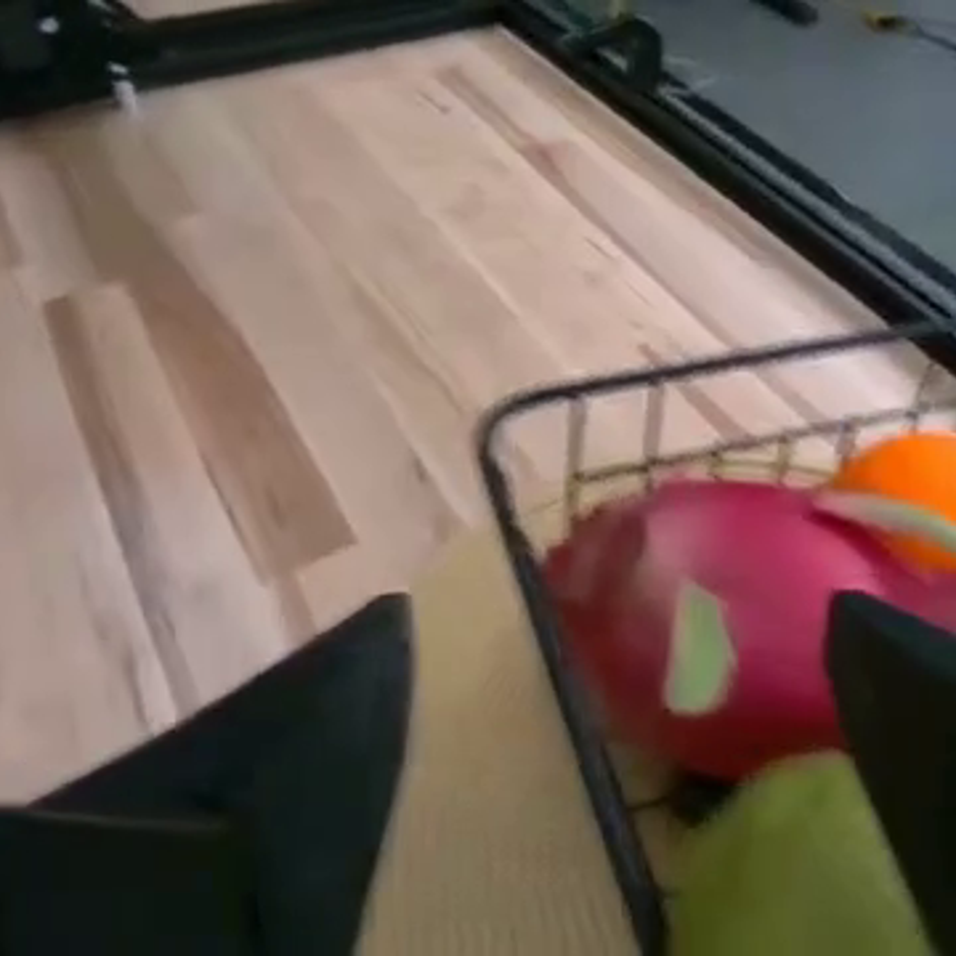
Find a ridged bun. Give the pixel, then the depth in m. I can't see the ridged bun here.
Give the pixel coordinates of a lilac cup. I can't see the lilac cup here.
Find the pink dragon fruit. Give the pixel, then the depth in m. (x=720, y=625), 0.217m
